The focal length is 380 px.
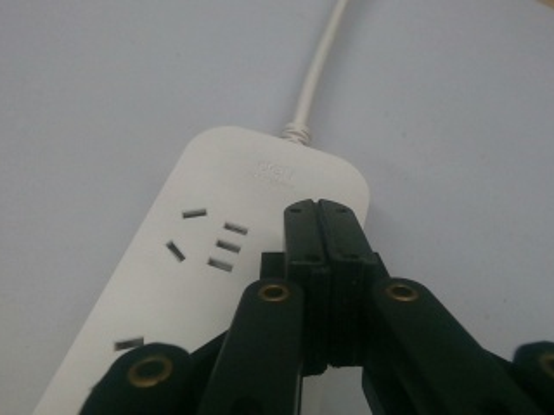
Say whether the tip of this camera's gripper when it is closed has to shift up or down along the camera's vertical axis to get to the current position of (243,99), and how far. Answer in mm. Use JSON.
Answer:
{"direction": "up", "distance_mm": 62}

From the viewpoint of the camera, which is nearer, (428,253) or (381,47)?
(428,253)

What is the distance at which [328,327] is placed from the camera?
7.3 centimetres

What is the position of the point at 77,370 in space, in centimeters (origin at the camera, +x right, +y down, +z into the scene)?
(-5.3, 4.4, 10.0)

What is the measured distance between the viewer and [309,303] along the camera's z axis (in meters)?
0.07

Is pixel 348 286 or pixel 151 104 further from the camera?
pixel 151 104

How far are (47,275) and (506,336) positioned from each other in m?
0.18

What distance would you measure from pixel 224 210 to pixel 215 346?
0.06 m

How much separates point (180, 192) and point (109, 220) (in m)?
0.04

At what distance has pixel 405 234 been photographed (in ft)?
0.53

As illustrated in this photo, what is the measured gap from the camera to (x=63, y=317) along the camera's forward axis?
134 millimetres

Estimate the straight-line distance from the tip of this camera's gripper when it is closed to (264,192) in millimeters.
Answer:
25

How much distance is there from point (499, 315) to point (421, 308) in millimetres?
108

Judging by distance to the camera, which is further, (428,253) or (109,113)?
(109,113)

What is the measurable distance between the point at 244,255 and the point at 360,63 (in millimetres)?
148

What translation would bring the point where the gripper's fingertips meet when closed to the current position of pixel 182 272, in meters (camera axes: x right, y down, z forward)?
(-0.037, 0.013, 0.002)

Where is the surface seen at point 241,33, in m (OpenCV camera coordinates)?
(-0.021, -0.101, 0.218)

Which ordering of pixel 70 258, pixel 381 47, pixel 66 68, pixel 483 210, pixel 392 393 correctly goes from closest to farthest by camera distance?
pixel 392 393, pixel 70 258, pixel 483 210, pixel 66 68, pixel 381 47

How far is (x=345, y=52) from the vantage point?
0.713ft

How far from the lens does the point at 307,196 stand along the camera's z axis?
5.18 inches

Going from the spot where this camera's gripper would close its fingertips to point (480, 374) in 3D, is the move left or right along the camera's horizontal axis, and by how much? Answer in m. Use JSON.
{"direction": "right", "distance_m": 0.019}

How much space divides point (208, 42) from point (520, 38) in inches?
7.74

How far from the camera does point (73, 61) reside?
7.71 inches

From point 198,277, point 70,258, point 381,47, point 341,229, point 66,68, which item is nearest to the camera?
point 341,229

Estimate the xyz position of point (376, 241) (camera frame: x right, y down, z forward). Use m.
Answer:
(0.042, 0.014, 0.160)

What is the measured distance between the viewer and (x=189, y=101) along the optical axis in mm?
189

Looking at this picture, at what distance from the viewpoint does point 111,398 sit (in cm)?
5.2
